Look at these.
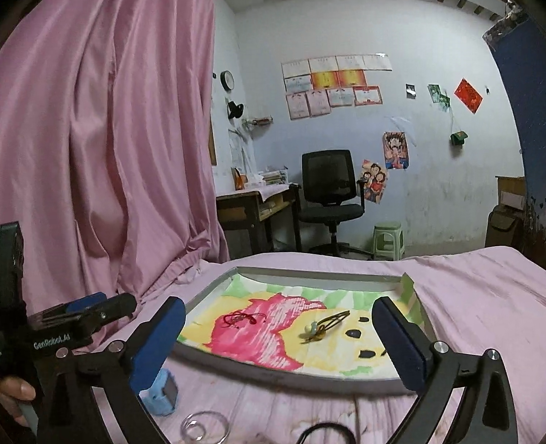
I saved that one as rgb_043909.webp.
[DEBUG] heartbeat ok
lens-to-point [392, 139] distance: 1.76 m
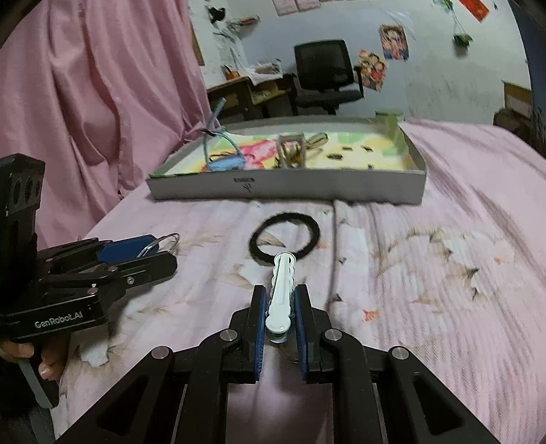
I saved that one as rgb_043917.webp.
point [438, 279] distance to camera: 0.11 m
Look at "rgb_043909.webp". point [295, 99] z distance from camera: 1.93 m
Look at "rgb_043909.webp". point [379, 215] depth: 1.93 m
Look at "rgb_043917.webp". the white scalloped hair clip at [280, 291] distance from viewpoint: 0.11 m
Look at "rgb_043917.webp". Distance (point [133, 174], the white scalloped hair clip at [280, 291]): 0.72 m
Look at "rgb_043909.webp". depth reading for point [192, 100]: 0.90 m
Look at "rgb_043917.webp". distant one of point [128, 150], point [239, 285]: Point [128, 150]
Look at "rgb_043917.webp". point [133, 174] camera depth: 0.62 m
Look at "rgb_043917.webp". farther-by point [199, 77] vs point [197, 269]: 0.71 m
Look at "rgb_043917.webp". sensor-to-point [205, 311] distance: 0.12 m
